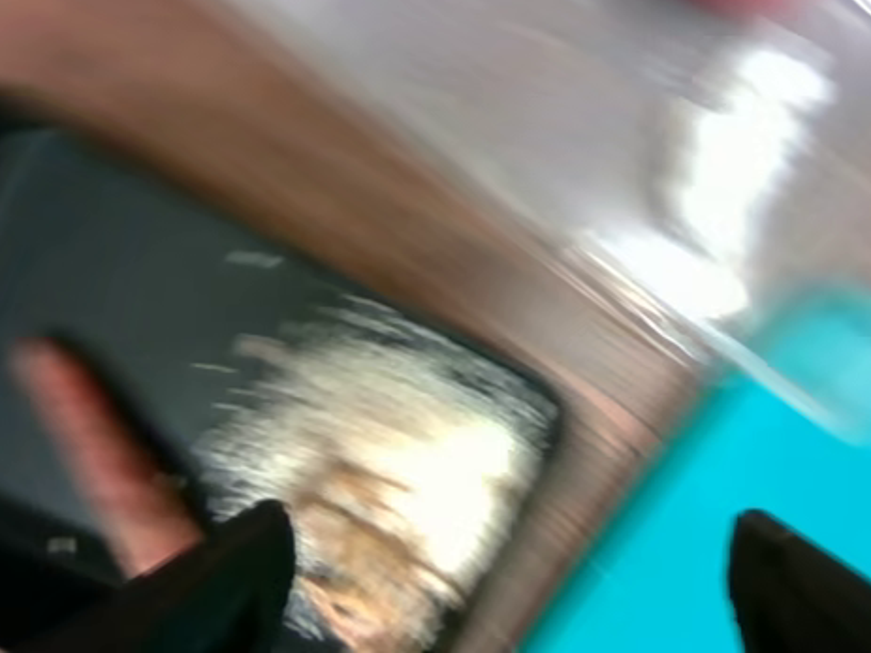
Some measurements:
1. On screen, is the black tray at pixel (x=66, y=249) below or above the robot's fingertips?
Above.
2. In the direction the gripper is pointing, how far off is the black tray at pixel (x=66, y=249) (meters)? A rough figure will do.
0.16 m.
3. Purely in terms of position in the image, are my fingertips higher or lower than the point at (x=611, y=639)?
Higher.
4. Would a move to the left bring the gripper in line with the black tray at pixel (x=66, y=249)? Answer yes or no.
Yes.
